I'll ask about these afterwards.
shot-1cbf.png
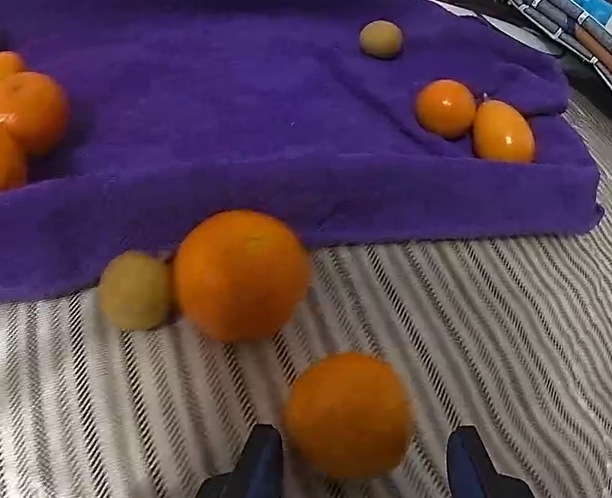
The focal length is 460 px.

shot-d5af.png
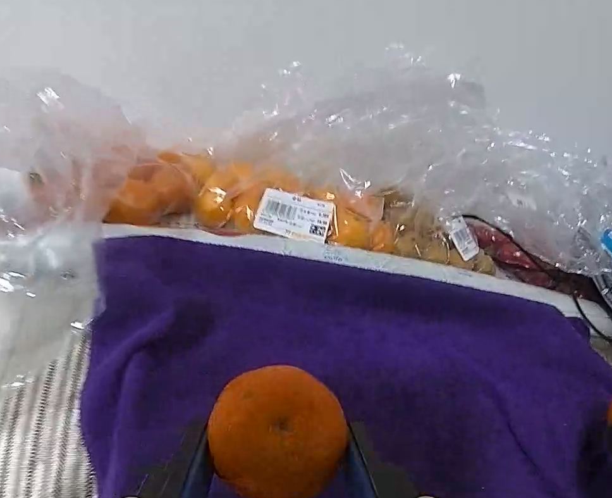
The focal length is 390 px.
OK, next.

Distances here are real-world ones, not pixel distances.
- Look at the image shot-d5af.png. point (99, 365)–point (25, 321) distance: 90 millimetres.
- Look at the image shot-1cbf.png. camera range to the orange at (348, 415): 105 millimetres.
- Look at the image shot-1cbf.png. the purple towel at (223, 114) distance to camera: 209 millimetres.
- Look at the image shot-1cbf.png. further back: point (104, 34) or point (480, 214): Point (104, 34).
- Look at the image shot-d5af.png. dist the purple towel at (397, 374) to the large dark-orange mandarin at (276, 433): 155 millimetres.
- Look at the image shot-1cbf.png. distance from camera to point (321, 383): 111 millimetres.
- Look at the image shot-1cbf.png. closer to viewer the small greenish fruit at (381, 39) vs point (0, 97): Point (0, 97).
